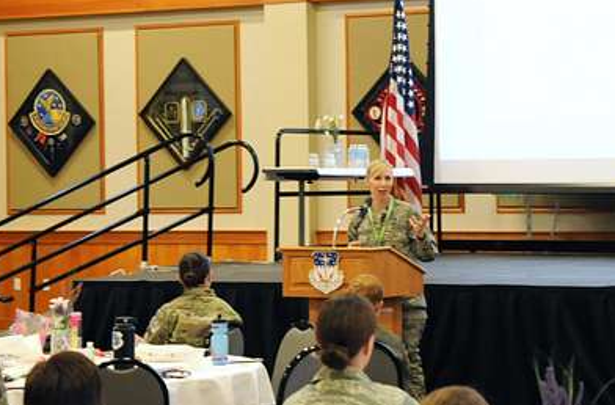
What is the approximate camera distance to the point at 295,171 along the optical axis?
9284mm

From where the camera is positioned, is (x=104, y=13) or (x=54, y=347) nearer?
(x=54, y=347)

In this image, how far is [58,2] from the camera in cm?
1364

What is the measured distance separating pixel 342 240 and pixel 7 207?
380 centimetres

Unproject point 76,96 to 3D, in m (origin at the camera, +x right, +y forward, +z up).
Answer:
(-2.41, 13.53, 1.10)

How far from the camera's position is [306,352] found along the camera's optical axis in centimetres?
498

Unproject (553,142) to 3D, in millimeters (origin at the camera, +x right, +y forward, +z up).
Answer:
(1946, 10055, 481)

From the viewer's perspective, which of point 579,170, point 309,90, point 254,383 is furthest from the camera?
point 309,90

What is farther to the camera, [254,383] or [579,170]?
[579,170]

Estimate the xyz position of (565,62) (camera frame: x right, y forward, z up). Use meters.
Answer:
(2.05, 10.11, 1.12)

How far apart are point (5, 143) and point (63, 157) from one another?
74cm

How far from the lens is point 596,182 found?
9885 mm

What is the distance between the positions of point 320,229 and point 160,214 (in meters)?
1.68

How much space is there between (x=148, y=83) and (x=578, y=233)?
15.4 ft

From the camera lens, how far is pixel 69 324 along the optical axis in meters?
6.02

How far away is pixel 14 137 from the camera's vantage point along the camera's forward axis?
45.3 ft

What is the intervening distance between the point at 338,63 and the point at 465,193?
7.21ft

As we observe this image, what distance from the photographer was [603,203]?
11.3m

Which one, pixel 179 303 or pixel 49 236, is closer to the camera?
pixel 179 303

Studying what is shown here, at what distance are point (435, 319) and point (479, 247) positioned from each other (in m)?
4.15

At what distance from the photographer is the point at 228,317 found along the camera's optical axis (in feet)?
21.6

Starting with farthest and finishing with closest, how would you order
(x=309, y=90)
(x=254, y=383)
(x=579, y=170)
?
(x=309, y=90)
(x=579, y=170)
(x=254, y=383)

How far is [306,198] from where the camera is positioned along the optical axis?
12625 millimetres
